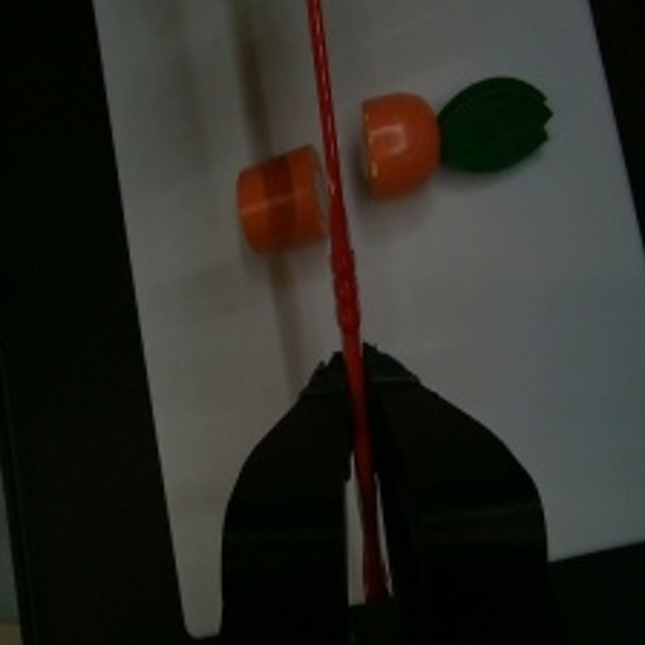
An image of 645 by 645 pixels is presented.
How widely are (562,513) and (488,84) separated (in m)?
0.168

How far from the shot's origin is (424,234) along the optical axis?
242 millimetres

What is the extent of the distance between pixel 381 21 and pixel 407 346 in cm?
13.9

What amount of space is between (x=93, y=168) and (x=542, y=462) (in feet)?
0.967

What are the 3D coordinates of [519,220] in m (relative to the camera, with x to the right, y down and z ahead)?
(0.103, -0.040, 0.233)

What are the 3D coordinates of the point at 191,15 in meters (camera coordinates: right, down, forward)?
(-0.080, -0.141, 0.278)

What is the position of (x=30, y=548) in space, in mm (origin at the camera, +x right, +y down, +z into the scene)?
(-185, 108, 289)

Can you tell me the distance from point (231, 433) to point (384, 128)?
0.150 meters

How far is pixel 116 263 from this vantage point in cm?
28.5

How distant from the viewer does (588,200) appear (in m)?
0.226

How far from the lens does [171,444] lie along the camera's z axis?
0.883ft

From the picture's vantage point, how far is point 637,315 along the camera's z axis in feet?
0.718

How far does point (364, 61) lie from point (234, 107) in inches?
3.07

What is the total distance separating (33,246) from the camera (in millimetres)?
299

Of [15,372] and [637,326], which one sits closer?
[637,326]

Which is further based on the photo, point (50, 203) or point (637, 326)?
point (50, 203)

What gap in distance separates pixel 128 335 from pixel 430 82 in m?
0.210

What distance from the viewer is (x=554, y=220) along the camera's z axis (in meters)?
0.229

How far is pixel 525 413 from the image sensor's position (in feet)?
0.746

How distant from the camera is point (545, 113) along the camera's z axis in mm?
224
